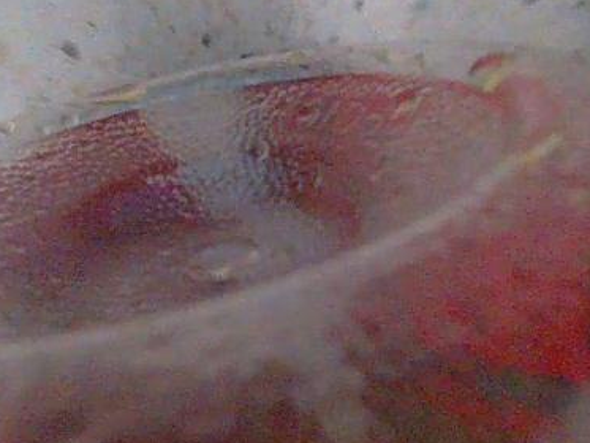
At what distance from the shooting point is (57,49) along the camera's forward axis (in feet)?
0.327

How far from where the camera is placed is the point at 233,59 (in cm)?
10.4

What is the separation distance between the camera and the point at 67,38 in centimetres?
9.9

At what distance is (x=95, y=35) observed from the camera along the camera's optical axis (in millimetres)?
100

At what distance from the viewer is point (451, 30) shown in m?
0.108

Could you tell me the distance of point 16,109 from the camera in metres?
0.101

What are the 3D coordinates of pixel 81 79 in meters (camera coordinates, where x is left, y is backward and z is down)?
(0.034, -0.101, -0.023)

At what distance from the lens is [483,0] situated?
10.7 cm

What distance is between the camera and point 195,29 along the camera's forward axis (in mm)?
101

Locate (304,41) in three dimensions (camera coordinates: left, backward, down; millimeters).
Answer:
(-2, -104, -30)

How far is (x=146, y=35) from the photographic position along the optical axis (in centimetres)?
10.1
